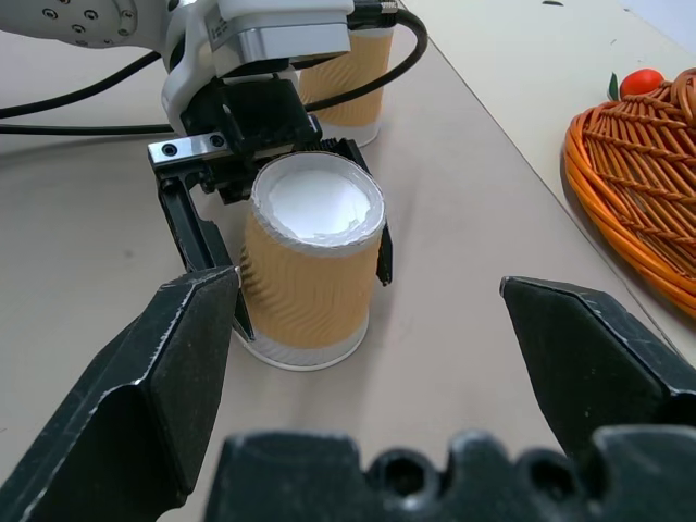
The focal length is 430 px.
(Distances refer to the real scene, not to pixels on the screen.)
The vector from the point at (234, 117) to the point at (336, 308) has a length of 3.6 inches.
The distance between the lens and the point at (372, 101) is 12.2 inches.
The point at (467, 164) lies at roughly 13.7 inches from the camera.
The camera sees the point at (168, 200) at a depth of 7.1 inches.
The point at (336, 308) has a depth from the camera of 7.4 inches.
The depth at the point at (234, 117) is 7.1 inches.
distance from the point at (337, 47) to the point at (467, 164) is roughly 8.6 inches
